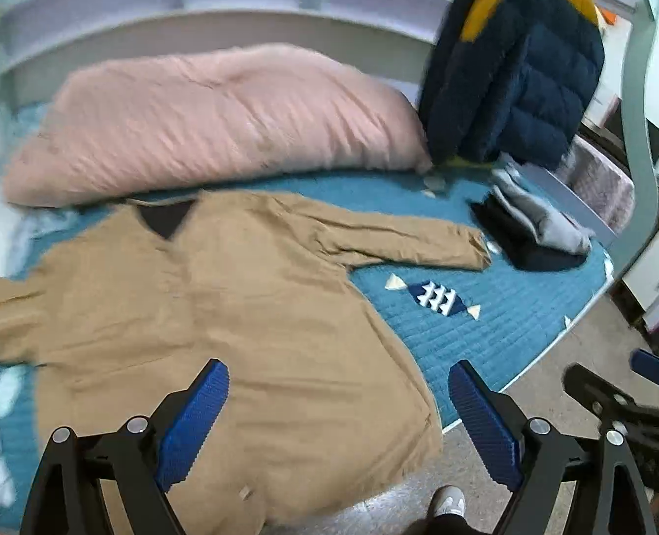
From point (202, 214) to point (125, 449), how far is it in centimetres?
49.9

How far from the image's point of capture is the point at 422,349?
396 millimetres

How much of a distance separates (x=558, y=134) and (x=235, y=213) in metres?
0.91

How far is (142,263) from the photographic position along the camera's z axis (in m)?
0.40

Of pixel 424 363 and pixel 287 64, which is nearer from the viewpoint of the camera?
pixel 424 363

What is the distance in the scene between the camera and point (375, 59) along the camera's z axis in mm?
1062

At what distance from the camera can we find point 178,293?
37.3 centimetres

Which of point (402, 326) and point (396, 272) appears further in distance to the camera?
point (396, 272)

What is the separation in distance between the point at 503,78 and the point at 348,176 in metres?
0.44

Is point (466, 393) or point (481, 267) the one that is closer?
point (466, 393)

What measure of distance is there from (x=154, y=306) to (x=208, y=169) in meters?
0.30

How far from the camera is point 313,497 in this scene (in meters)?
0.24

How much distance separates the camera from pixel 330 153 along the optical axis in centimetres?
62.2

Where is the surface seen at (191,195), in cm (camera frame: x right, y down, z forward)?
(-27.4, -14.5, 54.6)

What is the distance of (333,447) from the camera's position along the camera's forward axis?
27.4 cm

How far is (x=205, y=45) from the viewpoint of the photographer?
2.527 ft

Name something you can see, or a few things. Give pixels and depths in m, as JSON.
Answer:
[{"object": "teal bed cover", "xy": [496, 308], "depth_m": 0.480}, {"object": "pink duvet", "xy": [211, 121], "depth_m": 0.495}, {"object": "large tan coat", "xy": [220, 318], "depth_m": 0.361}]

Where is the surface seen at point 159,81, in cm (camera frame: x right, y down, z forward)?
(-37.4, -41.4, 49.4)
